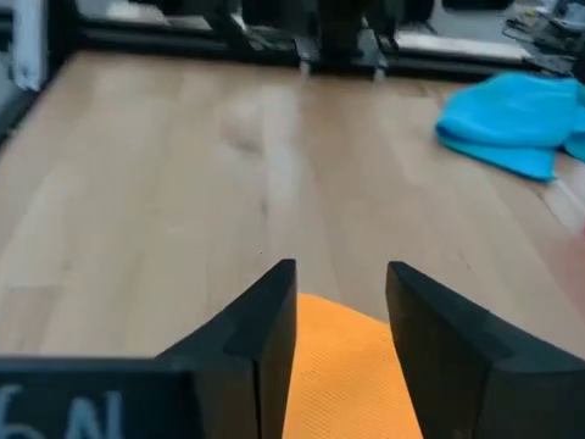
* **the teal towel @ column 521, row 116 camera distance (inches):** 18.7
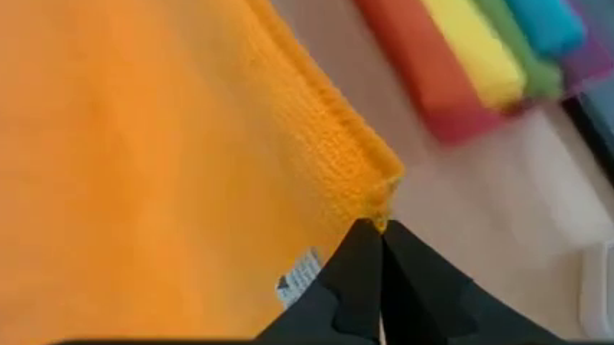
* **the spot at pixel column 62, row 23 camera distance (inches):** 11.6
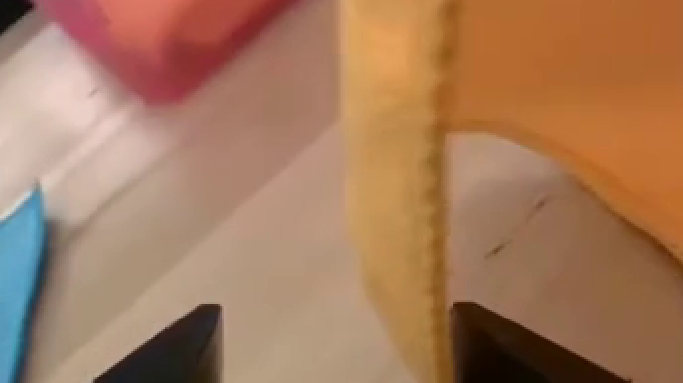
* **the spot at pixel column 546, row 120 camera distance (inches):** 6.5
